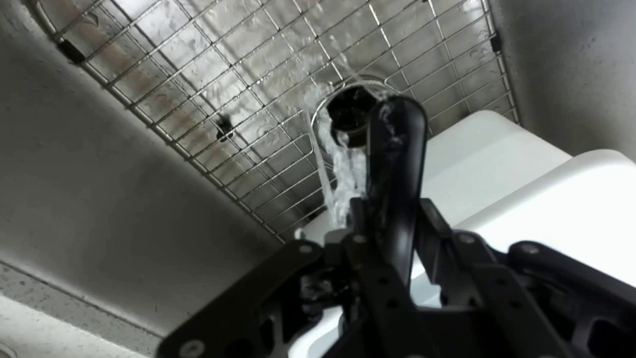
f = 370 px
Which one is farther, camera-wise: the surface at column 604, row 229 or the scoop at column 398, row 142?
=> The surface at column 604, row 229
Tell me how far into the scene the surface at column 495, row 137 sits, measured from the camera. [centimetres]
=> 39.0 centimetres
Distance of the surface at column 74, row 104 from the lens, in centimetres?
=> 32.4 centimetres
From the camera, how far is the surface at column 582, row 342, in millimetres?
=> 100 millimetres
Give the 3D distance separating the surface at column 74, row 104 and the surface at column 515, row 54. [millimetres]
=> 441 millimetres
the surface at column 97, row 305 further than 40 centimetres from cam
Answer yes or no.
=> No
